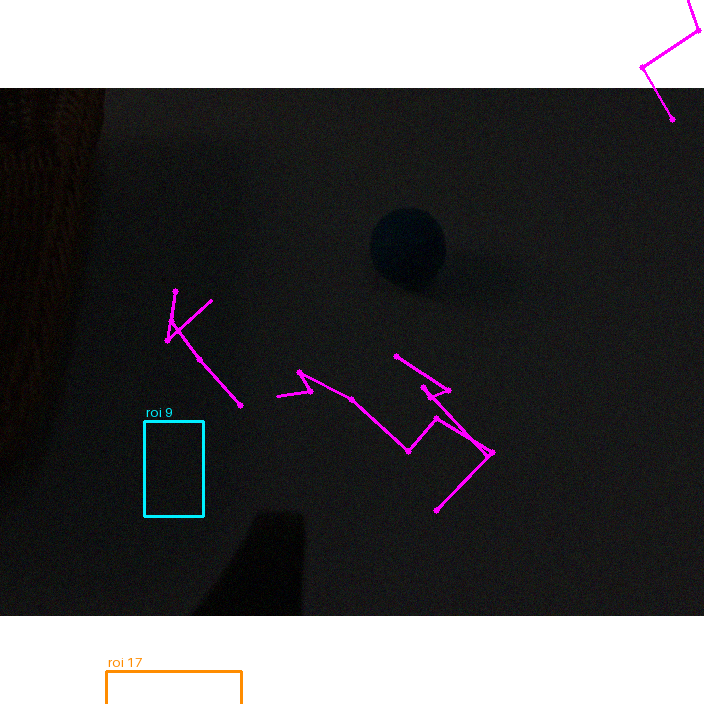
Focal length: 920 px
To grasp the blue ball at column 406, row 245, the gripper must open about 4.3 centimetres.
